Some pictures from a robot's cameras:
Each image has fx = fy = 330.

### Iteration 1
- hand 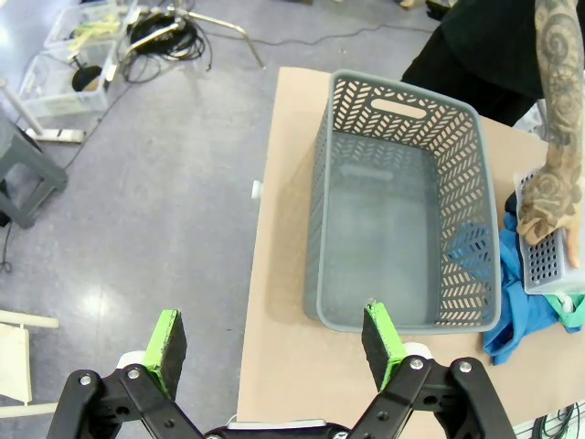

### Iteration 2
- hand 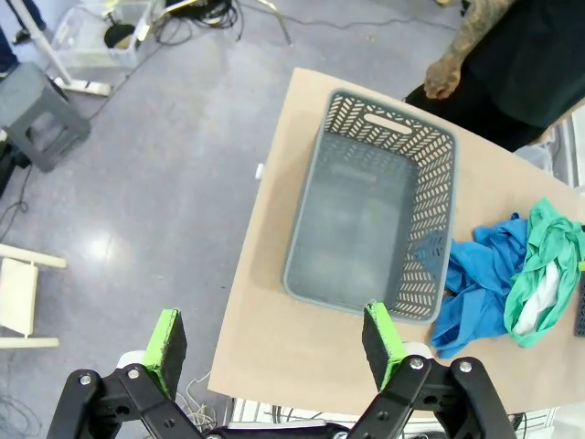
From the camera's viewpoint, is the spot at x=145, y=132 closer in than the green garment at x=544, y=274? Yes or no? No
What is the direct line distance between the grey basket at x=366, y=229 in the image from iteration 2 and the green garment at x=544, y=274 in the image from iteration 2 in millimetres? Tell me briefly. The distance is about 355 mm.
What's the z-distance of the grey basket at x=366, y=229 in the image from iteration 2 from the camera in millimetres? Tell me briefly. It's about 549 mm away.
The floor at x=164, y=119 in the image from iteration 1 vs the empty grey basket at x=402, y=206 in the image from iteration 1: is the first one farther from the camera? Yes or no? Yes
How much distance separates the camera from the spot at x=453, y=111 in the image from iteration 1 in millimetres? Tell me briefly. It's about 415 mm away.
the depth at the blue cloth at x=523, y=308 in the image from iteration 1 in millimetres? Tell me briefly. Depth: 405 mm.
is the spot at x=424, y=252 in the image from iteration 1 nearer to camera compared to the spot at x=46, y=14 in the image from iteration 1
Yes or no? Yes
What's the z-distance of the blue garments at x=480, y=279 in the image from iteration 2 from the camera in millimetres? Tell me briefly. Approximately 515 mm.
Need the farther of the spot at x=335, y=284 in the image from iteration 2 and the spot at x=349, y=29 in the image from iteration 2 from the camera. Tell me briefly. Looks like the spot at x=349, y=29 in the image from iteration 2.
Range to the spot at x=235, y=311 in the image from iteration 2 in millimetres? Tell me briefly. That's 500 mm.
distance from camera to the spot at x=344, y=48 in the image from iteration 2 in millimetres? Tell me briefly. It's 1641 mm away.
